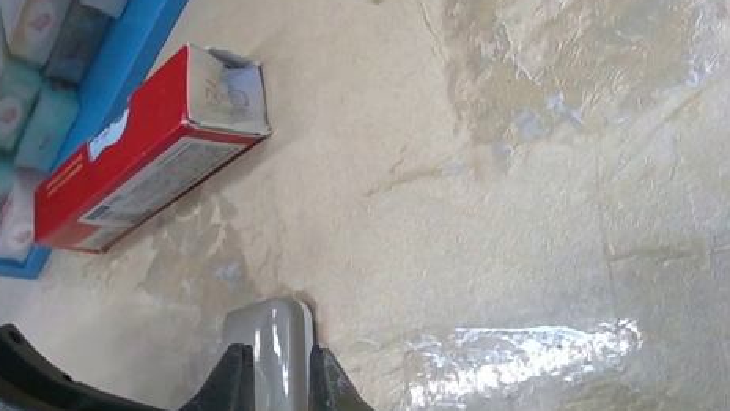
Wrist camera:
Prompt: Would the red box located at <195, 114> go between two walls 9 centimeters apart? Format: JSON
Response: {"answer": true}

